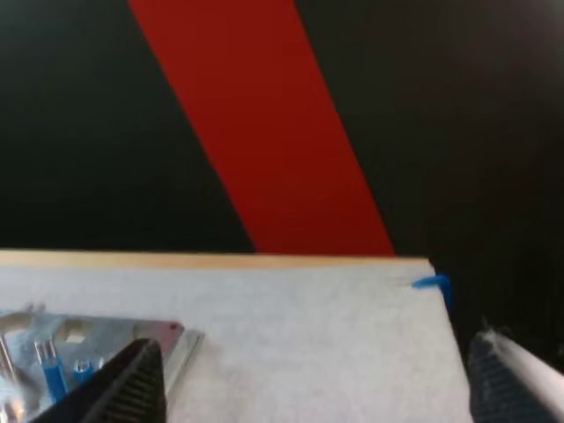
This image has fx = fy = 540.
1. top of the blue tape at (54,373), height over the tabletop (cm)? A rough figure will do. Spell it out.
ten centimetres
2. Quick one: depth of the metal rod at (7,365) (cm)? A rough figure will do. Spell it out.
fifty-four centimetres
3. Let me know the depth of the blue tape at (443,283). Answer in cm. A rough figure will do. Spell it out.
seventy-six centimetres
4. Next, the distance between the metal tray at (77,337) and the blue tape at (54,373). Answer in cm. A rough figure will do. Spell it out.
twelve centimetres
